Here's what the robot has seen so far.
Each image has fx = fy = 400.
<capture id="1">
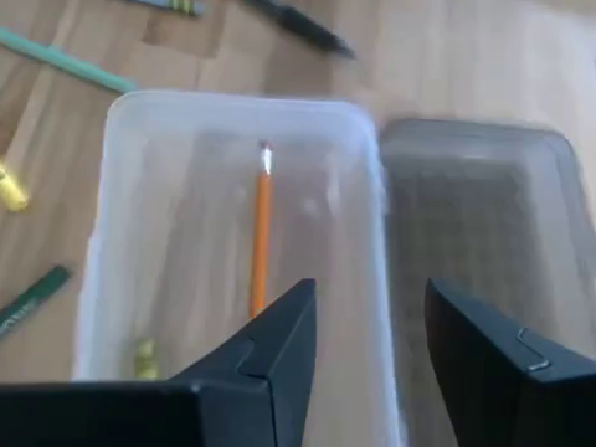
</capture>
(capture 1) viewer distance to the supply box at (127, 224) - 0.215 m
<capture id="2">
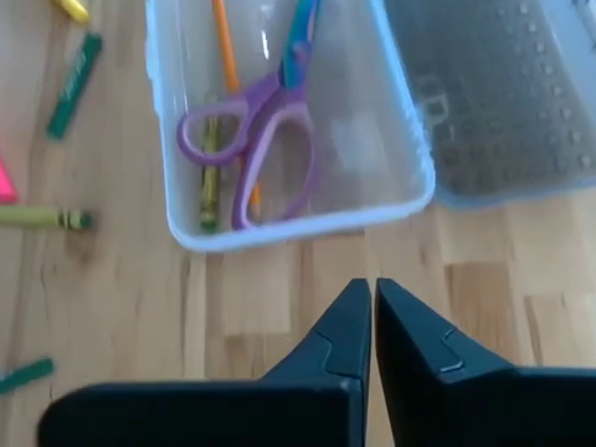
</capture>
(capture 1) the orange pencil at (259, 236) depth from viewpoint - 0.223 m
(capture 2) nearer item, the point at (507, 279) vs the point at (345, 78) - the point at (507, 279)
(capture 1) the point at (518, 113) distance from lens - 0.278 m
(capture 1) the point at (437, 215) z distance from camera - 0.241 m
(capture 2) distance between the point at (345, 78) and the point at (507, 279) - 0.157 m
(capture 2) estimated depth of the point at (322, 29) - 0.266 m
